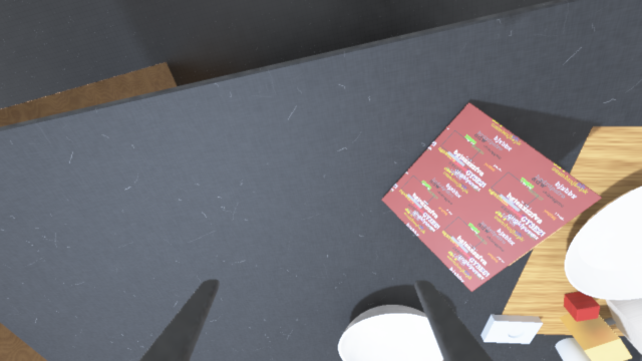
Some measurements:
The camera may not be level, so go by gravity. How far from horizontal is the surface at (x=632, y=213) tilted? 0°.
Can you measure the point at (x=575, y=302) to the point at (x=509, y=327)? 10cm.
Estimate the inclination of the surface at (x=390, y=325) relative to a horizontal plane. 0°.
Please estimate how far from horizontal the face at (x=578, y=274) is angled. 39°.
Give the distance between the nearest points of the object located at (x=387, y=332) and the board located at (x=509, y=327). 8cm.
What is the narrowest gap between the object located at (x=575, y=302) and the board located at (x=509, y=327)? 4cm.
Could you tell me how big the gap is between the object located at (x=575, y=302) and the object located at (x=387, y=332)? 19cm.
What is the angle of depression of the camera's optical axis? 60°.
